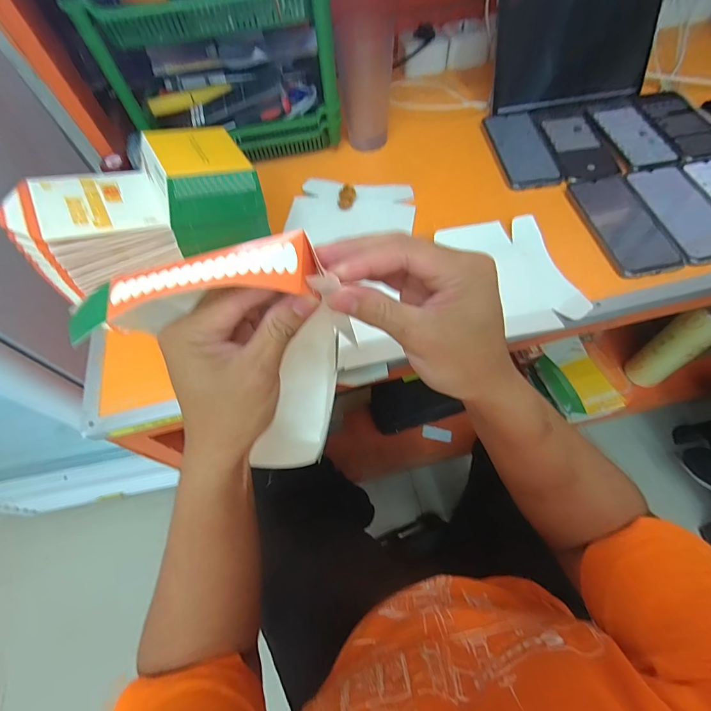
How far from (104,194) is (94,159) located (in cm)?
20.1

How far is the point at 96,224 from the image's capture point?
0.364 meters

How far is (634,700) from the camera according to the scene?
197 millimetres

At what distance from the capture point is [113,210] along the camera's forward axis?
0.382 metres

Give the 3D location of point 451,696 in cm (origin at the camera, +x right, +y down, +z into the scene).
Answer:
(6.8, 24.2, 26.2)

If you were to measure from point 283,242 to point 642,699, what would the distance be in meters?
0.309

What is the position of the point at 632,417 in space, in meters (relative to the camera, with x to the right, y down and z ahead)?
(0.885, 0.200, 1.183)

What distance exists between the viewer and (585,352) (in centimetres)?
94.7

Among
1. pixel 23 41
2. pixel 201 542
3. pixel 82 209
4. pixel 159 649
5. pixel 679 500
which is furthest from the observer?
pixel 679 500

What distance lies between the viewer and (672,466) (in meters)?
1.124

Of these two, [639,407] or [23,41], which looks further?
[639,407]

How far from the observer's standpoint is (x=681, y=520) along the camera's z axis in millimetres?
1126

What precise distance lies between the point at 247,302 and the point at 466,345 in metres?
0.126

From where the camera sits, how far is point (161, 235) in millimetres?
393

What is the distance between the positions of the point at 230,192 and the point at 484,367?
33.8cm

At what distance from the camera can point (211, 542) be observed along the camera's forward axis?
26.2cm

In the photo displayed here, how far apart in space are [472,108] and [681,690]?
71.0cm

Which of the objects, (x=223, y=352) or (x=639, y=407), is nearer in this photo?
(x=223, y=352)

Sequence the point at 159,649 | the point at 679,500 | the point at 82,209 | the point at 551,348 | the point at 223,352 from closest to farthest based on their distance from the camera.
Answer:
the point at 223,352, the point at 159,649, the point at 82,209, the point at 551,348, the point at 679,500

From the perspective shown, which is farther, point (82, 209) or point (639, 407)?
point (639, 407)

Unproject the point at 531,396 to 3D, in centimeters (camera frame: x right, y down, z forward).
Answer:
(11.9, 2.8, 24.9)

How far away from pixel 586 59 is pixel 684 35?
191mm

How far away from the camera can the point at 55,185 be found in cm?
38.4
